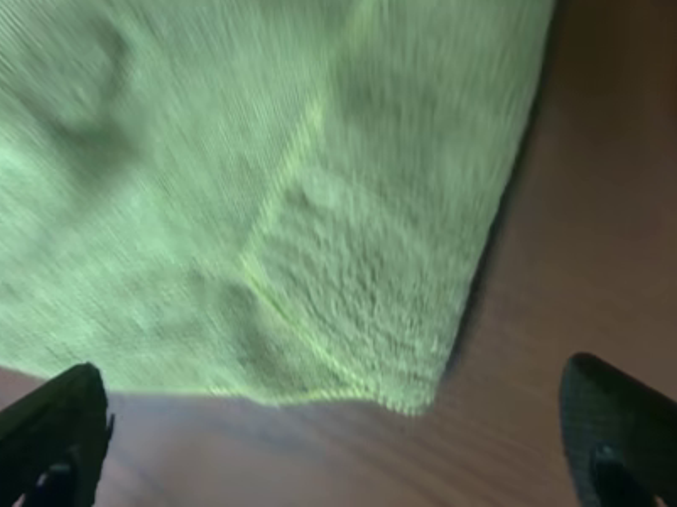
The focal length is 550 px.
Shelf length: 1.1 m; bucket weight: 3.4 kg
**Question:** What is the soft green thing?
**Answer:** A cloth

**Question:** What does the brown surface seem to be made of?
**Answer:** It seems to be made of wood.

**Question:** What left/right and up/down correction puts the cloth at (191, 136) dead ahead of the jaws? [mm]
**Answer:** 38 mm to the left and 22 mm up to line up with the cloth at (191, 136).

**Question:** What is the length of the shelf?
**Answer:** The shelf is 1.1 m long.

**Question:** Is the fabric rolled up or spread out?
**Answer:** Spread out, slightly wrinkled

